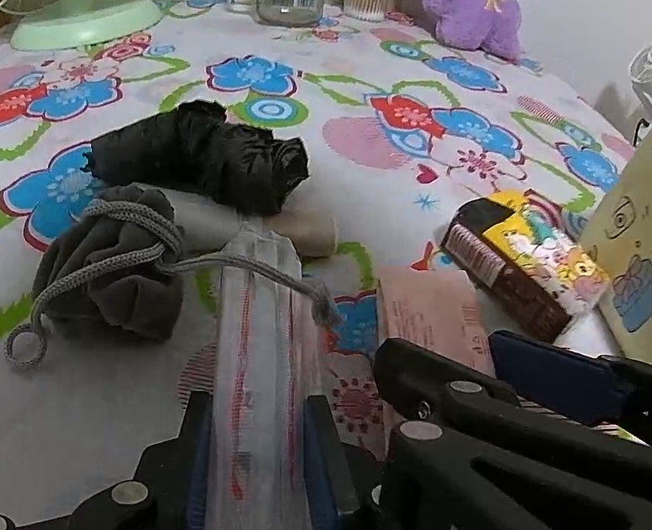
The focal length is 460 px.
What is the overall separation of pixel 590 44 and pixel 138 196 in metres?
0.836

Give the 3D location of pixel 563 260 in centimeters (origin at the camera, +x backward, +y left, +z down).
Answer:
(-19.1, -10.8, -0.3)

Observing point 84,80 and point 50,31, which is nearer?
point 84,80

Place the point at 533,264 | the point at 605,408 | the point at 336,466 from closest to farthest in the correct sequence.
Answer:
the point at 336,466
the point at 605,408
the point at 533,264

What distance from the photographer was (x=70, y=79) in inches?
12.21

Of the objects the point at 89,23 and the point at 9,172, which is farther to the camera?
the point at 89,23

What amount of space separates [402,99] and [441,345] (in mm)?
245

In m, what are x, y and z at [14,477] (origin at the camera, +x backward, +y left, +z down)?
(-0.109, 0.095, 0.067)

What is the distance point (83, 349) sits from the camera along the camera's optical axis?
0.148 meters

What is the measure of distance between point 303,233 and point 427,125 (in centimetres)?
16.7

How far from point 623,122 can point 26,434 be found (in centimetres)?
105.5

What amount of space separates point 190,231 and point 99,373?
0.070 meters

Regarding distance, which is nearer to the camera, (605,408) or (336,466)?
(336,466)

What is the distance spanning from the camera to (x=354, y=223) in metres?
0.221

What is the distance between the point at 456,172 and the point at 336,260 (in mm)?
119

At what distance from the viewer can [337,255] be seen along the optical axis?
20.3cm

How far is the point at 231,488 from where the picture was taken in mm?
92

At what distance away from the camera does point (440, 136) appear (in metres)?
0.303

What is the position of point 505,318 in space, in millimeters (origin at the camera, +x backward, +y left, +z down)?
(-192, -79, 22)

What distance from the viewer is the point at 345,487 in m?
0.077

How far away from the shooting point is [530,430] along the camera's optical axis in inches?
2.71

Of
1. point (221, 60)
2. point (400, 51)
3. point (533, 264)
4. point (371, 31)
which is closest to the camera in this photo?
point (533, 264)

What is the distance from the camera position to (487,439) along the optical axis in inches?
2.94
